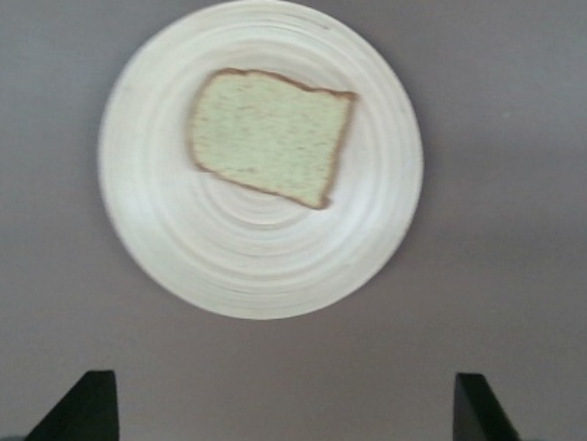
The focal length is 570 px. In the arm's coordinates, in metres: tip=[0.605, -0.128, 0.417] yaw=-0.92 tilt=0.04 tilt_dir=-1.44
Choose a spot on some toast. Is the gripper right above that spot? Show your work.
Toast: pixel (273, 134)
Where the gripper would land: (298, 210)
Offset right in the image ≈ -0.022 m
Offset up in the image ≈ 0.075 m
Image right, in the arm's axes = (cos(yaw), sin(yaw)) = (cos(-0.92), sin(-0.92)) = (0.606, -0.796)
Image up, in the arm's axes = (-sin(yaw), cos(yaw)) = (0.796, 0.606)
Move = offset right * image right + offset up * image up = -0.022 * (0.606, -0.796) + 0.075 * (0.796, 0.606) = (0.046, 0.063) m
New position = tip + move = (0.605, -0.128) + (0.046, 0.063) = (0.651, -0.065) m
Distance to move = sqrt(0.046^2 + 0.063^2) = 0.078 m
Lined up (within 0.02 m)? 0.078 >= 0.02, so no
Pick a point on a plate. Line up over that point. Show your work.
Plate: pixel (177, 236)
Where the gripper would land: (298, 210)
Offset right in the image ≈ -0.119 m
Offset up in the image ≈ -0.023 m
Image right, in the arm's axes = (cos(yaw), sin(yaw)) = (cos(-0.92), sin(-0.92)) = (0.606, -0.796)
Image up, in the arm's axes = (-sin(yaw), cos(yaw)) = (0.796, 0.606)
Move = offset right * image right + offset up * image up = -0.119 * (0.606, -0.796) + (-0.023) * (0.796, 0.606) = (-0.090, 0.081) m
New position = tip + move = (0.605, -0.128) + (-0.090, 0.081) = (0.515, -0.047) m
Distance to move = sqrt((-0.090)^2 + 0.081^2) = 0.121 m
Lined up to begin with (within 0.02 m)? 0.121 >= 0.02, so no
